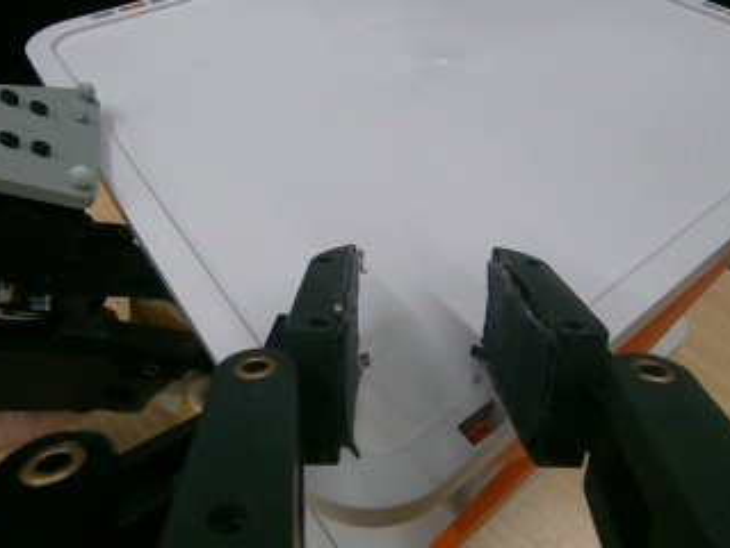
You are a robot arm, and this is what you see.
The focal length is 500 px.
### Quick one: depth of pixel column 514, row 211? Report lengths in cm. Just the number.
13.9

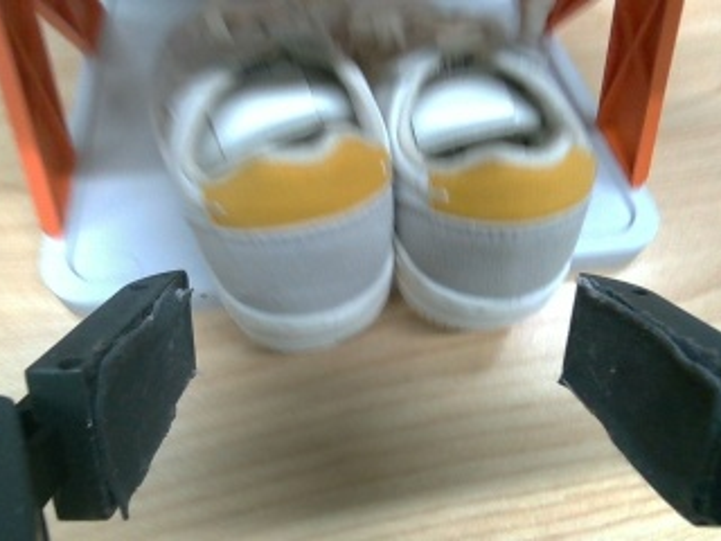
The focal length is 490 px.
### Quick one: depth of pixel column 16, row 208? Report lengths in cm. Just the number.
19.5

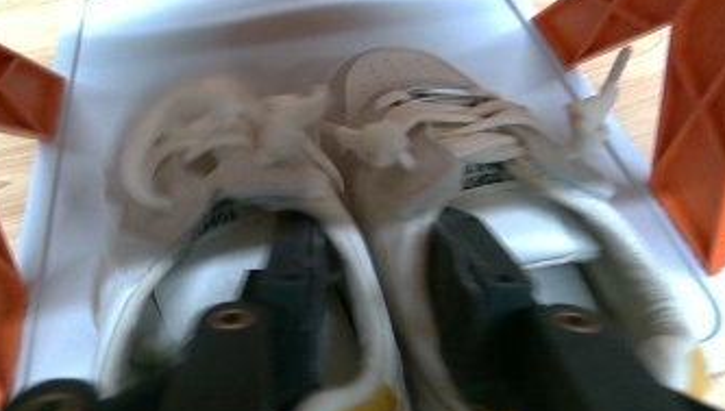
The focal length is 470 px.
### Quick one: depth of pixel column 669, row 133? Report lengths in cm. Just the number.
17.5

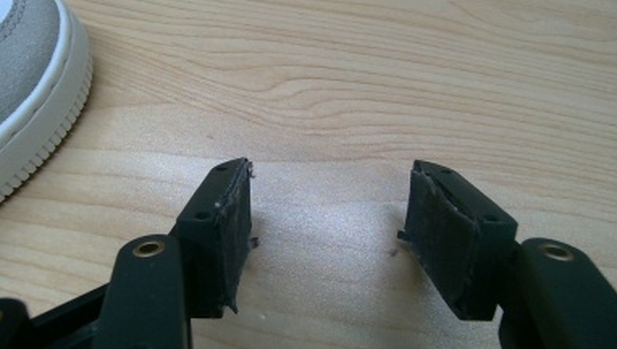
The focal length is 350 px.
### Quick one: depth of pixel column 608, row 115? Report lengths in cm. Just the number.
13.4

